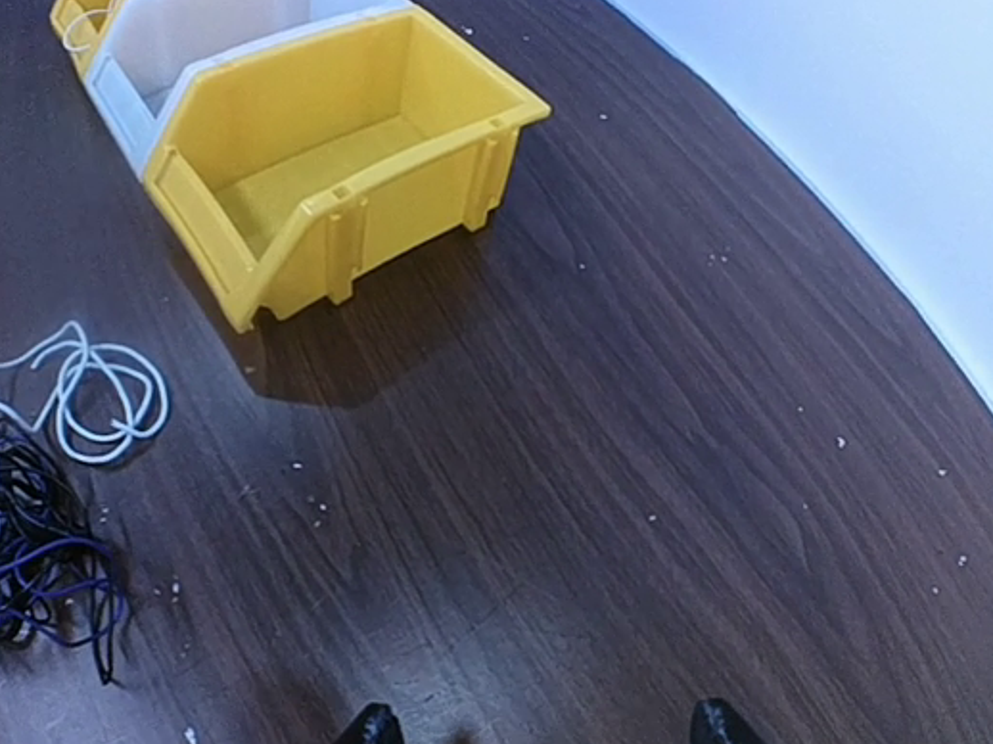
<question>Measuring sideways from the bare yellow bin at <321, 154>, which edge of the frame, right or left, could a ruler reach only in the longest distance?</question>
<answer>right</answer>
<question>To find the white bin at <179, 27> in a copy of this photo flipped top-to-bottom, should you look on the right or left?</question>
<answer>left</answer>
